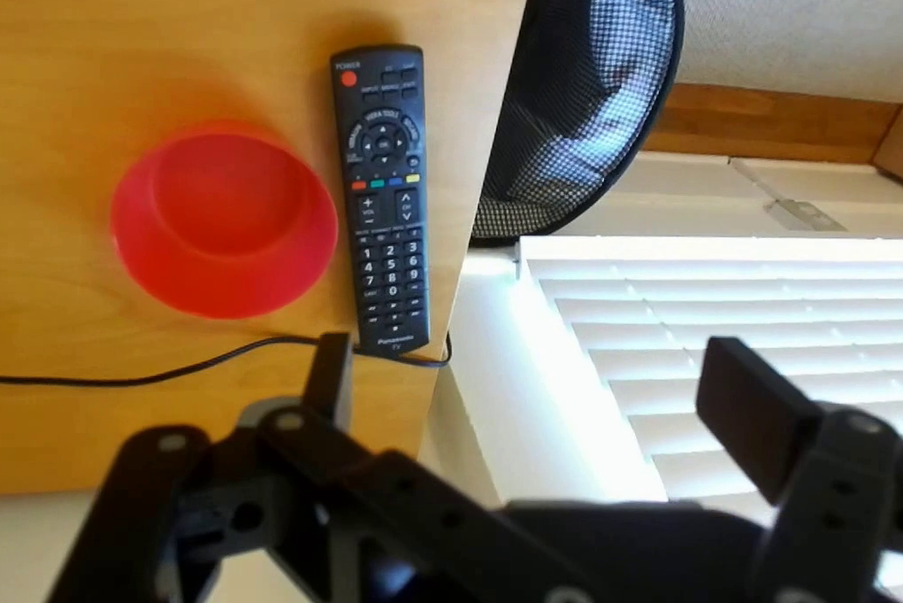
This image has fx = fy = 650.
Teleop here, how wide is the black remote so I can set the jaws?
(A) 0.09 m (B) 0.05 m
B
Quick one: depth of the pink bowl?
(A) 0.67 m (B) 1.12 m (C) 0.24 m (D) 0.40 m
D
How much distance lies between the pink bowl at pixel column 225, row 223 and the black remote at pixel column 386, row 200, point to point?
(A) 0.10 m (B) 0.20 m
A
